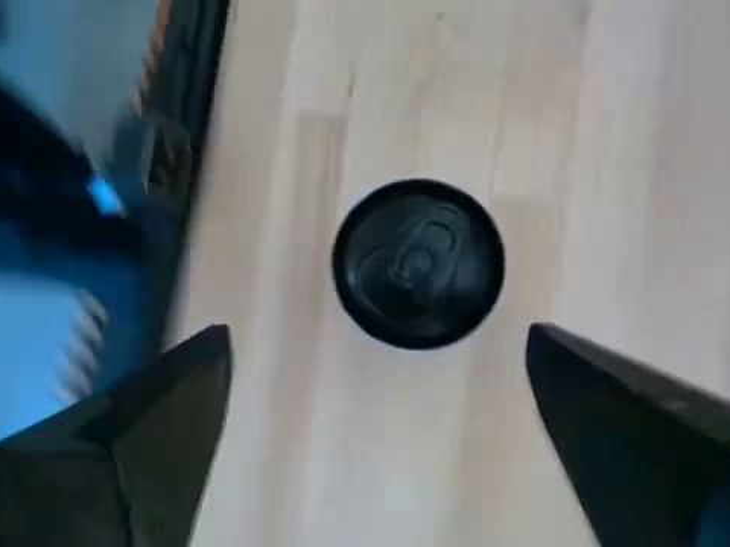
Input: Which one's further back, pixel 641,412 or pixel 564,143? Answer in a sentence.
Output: Given pixel 641,412 and pixel 564,143, the farther one from the lens is pixel 564,143.
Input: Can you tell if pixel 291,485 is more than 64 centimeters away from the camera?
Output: no
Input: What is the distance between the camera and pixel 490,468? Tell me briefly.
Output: Pixel 490,468 appears at a camera distance of 29.5 centimeters.
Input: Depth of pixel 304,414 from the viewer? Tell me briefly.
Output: The camera depth at pixel 304,414 is 30.5 centimeters.
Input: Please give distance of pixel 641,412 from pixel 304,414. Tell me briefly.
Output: As the crow flies, pixel 641,412 to pixel 304,414 is 25.4 centimeters.
